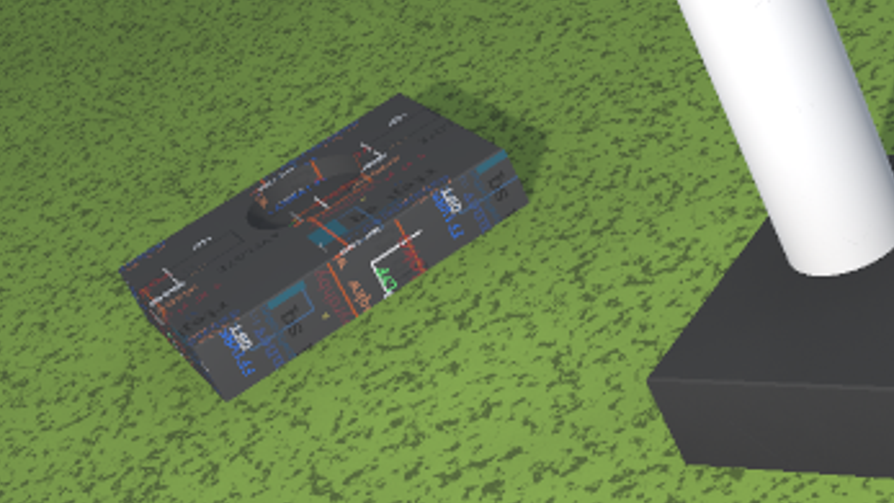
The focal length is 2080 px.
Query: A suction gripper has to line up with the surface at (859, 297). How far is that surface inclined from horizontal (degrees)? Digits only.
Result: 0
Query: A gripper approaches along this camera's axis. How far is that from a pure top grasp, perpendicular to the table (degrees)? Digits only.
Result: 64
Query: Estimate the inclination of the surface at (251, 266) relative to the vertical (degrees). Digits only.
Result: 90
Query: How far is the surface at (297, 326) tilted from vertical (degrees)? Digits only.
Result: 0
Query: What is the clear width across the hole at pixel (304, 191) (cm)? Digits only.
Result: 3.3
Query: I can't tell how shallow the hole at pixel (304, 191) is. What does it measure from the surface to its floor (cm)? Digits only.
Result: 0.6
